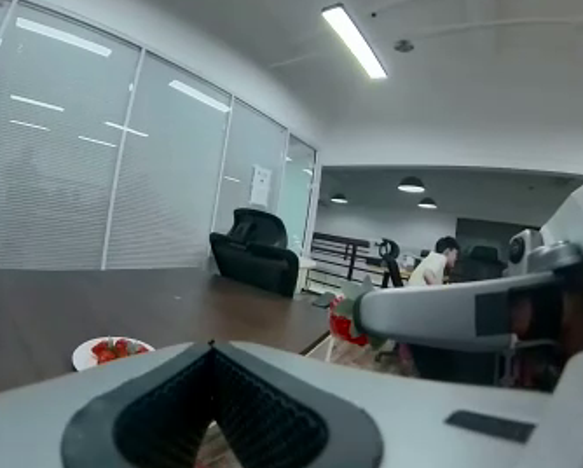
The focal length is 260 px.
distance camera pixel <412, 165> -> It's roughly 354.6 centimetres from the lens.
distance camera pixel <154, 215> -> It's roughly 198.0 centimetres from the lens.
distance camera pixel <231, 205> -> It's roughly 269.3 centimetres from the lens.
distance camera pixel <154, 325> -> It's roughly 55.7 centimetres from the lens.
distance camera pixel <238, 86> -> It's roughly 261.0 centimetres from the lens.
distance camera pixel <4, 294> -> It's roughly 39.8 centimetres from the lens.
